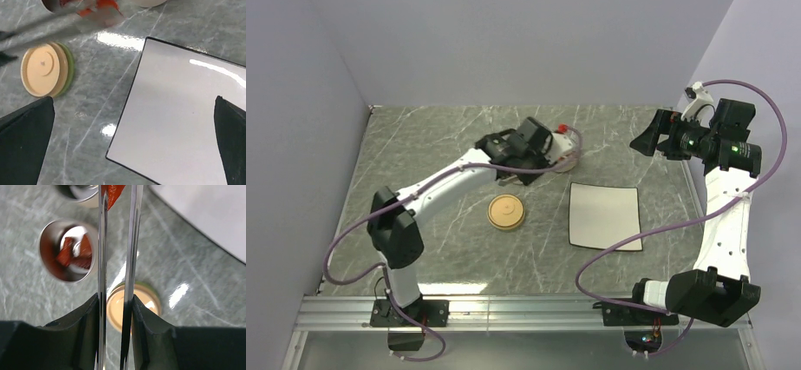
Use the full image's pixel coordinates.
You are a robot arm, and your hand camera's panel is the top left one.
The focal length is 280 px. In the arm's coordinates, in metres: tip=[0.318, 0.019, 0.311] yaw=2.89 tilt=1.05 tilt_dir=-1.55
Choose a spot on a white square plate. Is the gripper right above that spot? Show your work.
White square plate: pixel (193, 126)
Spot straight below the gripper: (226, 103)
Error right in the picture ≈ -0.048 m
Error up in the picture ≈ -0.034 m
Picture right, in the arm's axes = (cos(yaw), sin(yaw)) = (cos(2.89), sin(2.89)) = (-0.969, 0.249)
Picture up, in the arm's axes = (-sin(yaw), cos(yaw)) = (-0.249, -0.969)
Move = error right × picture right + error up × picture up = -0.048 × (-0.969, 0.249) + (-0.034) × (-0.249, -0.969) = (0.055, 0.021) m
Goal = tip + move = (0.318, 0.019) + (0.055, 0.021) = (0.373, 0.040) m
Distance to move = √(0.055² + 0.021²) = 0.059 m
Lined up (within 0.02 m)? 0.059 ≥ 0.02, so no
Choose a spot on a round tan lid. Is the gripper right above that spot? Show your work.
Round tan lid: pixel (46, 69)
Spot straight below the gripper: (226, 103)
Error right in the picture ≈ -0.326 m
Error up in the picture ≈ 0.064 m
Picture right, in the arm's axes = (cos(yaw), sin(yaw)) = (cos(2.89), sin(2.89)) = (-0.969, 0.249)
Picture up, in the arm's axes = (-sin(yaw), cos(yaw)) = (-0.249, -0.969)
Move = error right × picture right + error up × picture up = -0.326 × (-0.969, 0.249) + 0.064 × (-0.249, -0.969) = (0.300, -0.143) m
Goal = tip + move = (0.318, 0.019) + (0.300, -0.143) = (0.618, -0.124) m
Distance to move = √(0.300² + (-0.143)²) = 0.332 m
Lined up (within 0.02 m)? 0.332 ≥ 0.02, so no
